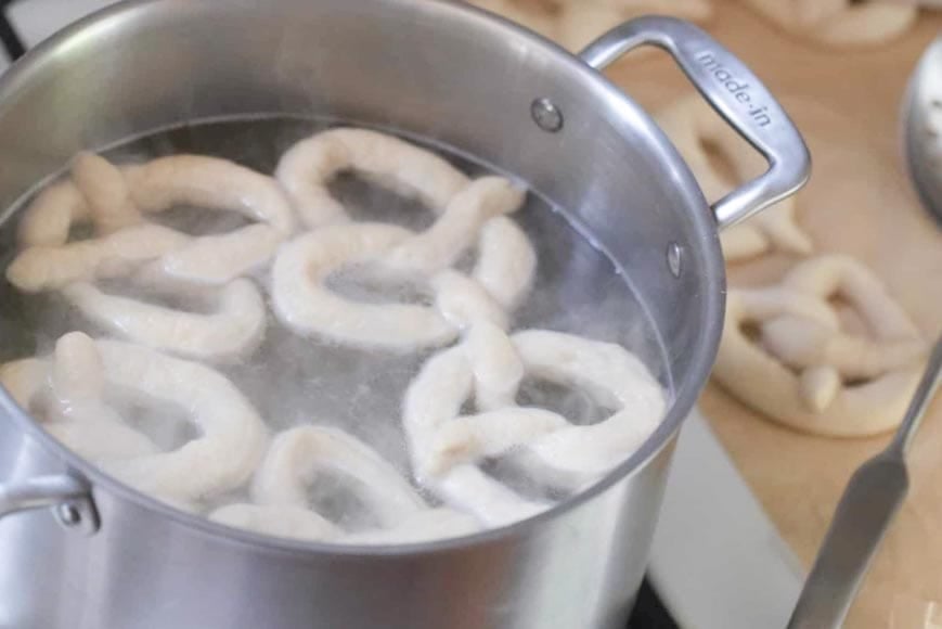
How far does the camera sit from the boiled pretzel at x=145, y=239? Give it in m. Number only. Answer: 0.813
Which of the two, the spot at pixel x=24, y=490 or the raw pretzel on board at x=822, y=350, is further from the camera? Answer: raw pretzel on board at x=822, y=350
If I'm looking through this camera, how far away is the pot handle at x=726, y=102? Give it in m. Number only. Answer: 0.804
